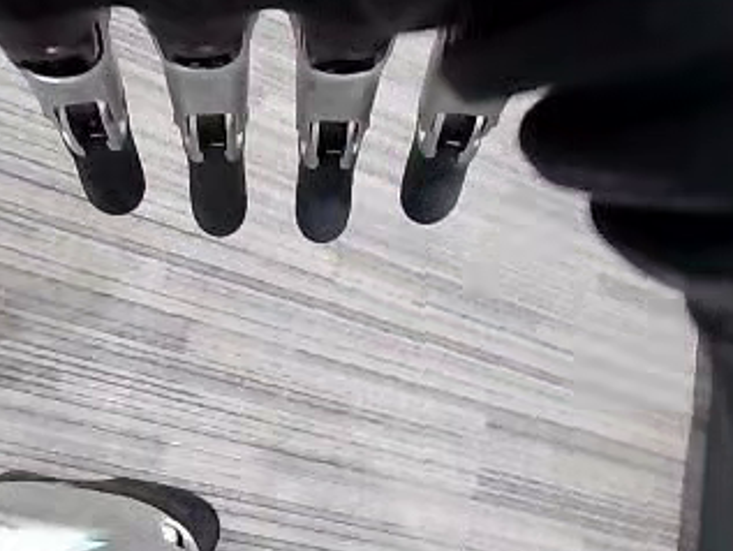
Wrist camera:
### Of the two, point [706, 116] and point [438, 290], which one is farther back?
point [438, 290]

### Need depth of point [382, 547] from the camera. Use inches. No need to be exact.
26

### Checking: how far is point [576, 510] from my camera right now? Use inches. No need to be exact.
30

### What's the depth of point [306, 487] in this frame? Use inches. No need to be exact.
25

### Between point [246, 461] and point [655, 135], which is at greater depth?
point [246, 461]

